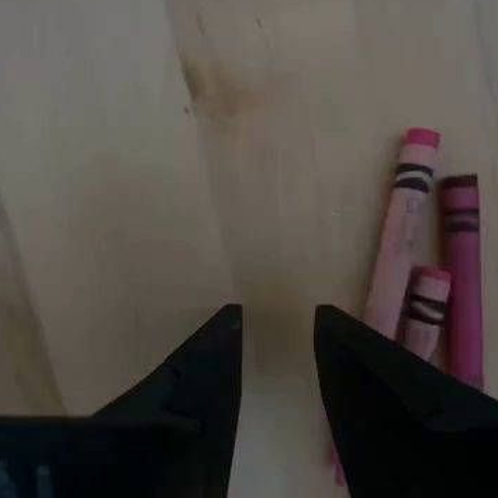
### Is the magenta crayon @ (431, 282) over to the right of my hand? Reply YES or NO.
YES

### On which side of the gripper's jaws does the pink crayon @ (421, 138) appear in the photo, left or right?
Right

### Determine whether the magenta crayon @ (431, 282) is down or up from the pink crayon @ (421, 138) in the image.
Down

